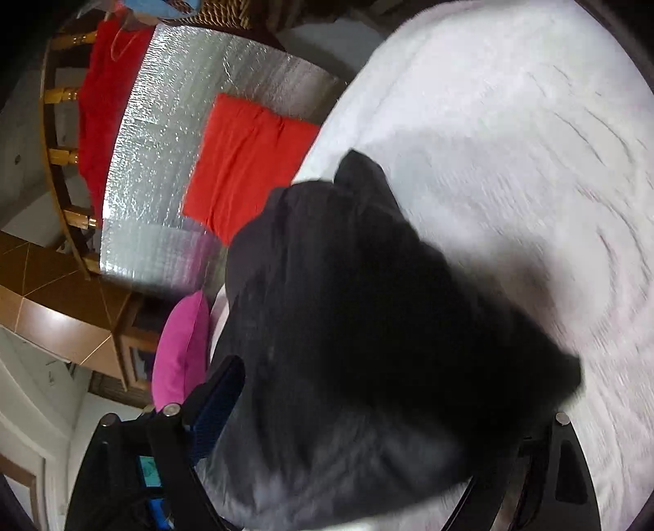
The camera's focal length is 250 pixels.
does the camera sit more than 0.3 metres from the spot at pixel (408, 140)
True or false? false
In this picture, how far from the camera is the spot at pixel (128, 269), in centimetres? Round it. 78
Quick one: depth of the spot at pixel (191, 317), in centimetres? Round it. 48
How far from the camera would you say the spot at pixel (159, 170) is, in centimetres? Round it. 62
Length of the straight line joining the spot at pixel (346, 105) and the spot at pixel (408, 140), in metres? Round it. 0.25
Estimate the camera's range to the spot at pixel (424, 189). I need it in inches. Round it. 6
